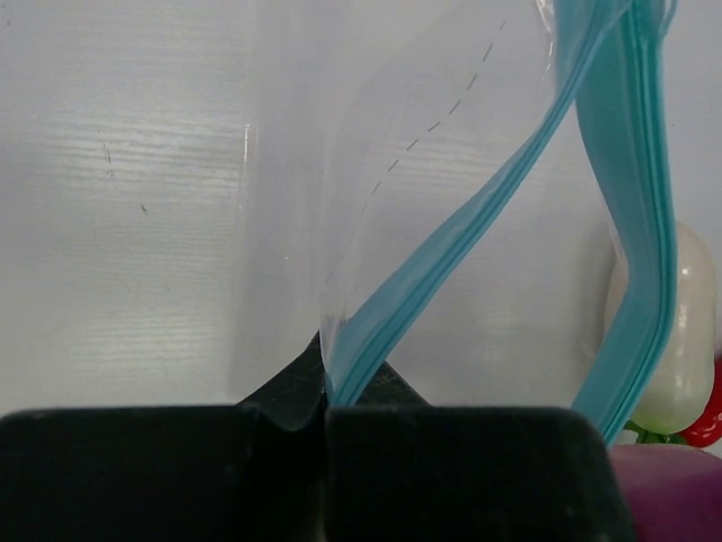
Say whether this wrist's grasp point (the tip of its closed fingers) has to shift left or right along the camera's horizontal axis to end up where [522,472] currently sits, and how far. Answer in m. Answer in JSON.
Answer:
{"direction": "right", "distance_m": 0.017}

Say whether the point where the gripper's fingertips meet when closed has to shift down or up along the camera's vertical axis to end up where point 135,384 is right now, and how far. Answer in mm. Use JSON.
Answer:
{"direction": "down", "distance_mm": 44}

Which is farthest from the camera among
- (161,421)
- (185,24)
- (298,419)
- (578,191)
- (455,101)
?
(578,191)

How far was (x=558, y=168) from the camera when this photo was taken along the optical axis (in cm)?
25.9

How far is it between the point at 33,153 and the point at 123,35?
0.07 m

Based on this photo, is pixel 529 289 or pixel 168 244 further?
pixel 529 289

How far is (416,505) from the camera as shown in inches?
1.18

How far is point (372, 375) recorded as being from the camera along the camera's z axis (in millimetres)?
93

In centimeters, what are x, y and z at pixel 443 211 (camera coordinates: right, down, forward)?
(4.6, -3.8, 25.5)

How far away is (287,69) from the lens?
0.729 ft

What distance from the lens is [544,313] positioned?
279 mm

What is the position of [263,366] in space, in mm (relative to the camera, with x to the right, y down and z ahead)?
(-58, 51, 255)

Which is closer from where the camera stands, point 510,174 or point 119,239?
point 119,239

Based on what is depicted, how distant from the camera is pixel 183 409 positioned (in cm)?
3.5

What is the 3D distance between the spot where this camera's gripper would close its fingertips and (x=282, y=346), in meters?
0.12

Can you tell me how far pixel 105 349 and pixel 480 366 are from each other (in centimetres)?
21.9

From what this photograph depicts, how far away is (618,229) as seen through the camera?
0.27m

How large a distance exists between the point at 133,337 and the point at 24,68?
13.9 cm

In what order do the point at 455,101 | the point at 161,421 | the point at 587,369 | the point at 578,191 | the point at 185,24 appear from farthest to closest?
the point at 587,369, the point at 578,191, the point at 455,101, the point at 185,24, the point at 161,421

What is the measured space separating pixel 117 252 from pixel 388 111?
0.16 meters

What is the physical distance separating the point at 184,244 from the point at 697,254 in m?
0.28

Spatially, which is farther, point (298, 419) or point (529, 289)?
point (529, 289)

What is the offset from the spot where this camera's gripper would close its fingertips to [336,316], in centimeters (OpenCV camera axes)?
(-1.0, 0.7, 10.6)

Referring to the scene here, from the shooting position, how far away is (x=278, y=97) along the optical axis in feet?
0.74

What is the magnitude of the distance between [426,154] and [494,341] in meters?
0.12

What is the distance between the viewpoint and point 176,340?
244 mm

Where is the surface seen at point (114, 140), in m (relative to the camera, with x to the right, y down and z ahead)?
(-0.124, -0.068, 0.217)
